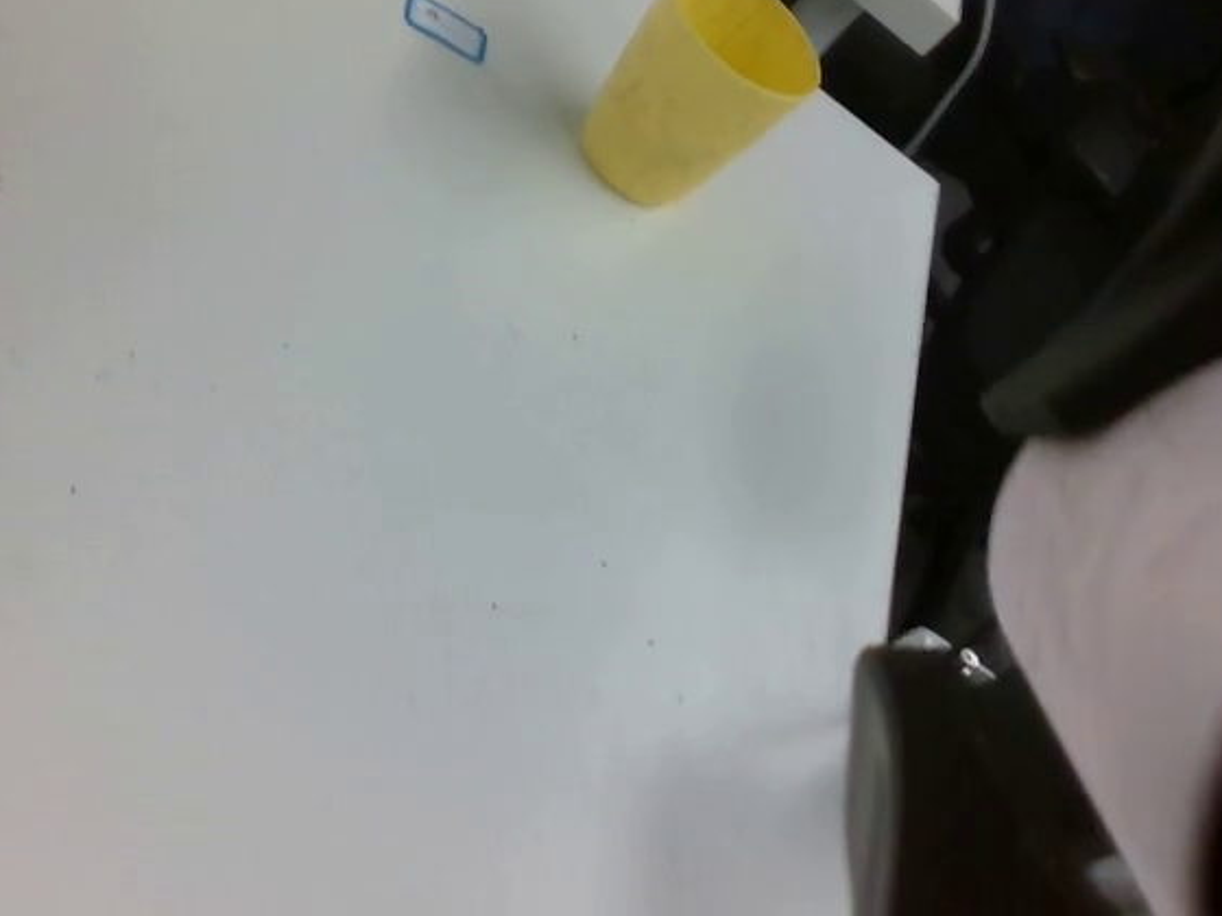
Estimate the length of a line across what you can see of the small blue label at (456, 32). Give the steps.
Actual span ≈ 4.1 cm
Endpoints: (405, 3), (486, 50)
Apparent span = sqrt((486 - 405)^2 + (50 - 3)^2) = 94 px
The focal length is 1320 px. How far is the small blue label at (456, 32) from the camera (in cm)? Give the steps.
Distance from the camera = focal length * actual span / apparent span = 1320 * 4.1 / 94 = 57.6 cm
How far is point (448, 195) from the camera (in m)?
0.520
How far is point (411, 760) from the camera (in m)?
0.354
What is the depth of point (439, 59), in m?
0.577
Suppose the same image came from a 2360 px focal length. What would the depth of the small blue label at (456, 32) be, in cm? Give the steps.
Distance from the camera = focal length * actual span / apparent span = 2360 * 4.1 / 94 = 102.9 cm
